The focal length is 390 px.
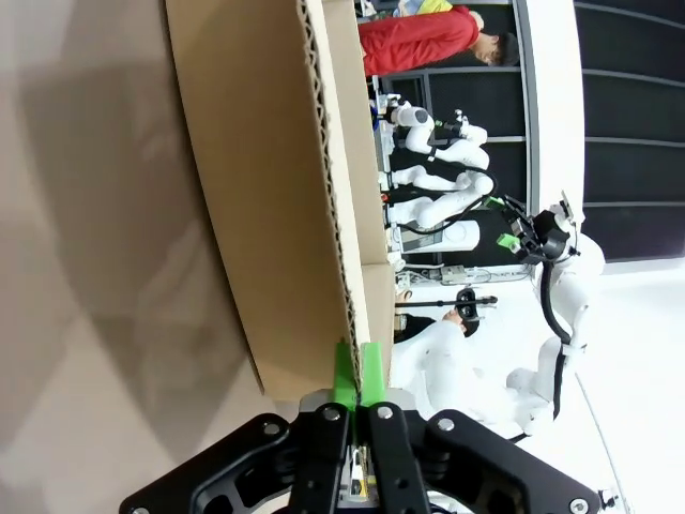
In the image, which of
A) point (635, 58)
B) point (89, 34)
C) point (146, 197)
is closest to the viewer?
point (89, 34)

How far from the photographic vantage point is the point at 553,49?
3.307 metres

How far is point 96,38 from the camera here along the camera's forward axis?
137mm

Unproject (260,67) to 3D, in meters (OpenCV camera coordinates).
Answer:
(-0.043, -0.103, 0.184)

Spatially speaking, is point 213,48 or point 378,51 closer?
point 213,48

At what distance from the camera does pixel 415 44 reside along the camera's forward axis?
1.872 meters

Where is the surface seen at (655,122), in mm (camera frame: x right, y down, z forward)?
(3892, -1741, 3448)

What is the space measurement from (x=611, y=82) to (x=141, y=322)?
500.9 centimetres

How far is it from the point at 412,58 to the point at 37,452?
2.225m

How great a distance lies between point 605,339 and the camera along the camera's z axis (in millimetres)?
3465

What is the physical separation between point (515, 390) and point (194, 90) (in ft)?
3.545

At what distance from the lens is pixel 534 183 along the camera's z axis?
4.169m

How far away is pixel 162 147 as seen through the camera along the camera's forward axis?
199 mm

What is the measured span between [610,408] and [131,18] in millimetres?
3874

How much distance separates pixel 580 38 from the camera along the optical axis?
3.221 m

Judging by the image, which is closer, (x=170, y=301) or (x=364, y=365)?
(x=364, y=365)

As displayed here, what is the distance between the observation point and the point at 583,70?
133.56 inches

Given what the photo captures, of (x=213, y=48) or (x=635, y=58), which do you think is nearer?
(x=213, y=48)

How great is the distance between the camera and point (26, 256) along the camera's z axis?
0.111 meters

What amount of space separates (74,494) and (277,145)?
19.9 centimetres

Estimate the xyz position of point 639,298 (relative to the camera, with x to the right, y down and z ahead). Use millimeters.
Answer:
(3759, 445, 3874)

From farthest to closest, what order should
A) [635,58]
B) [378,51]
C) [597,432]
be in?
1. [635,58]
2. [597,432]
3. [378,51]

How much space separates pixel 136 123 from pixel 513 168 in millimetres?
4744
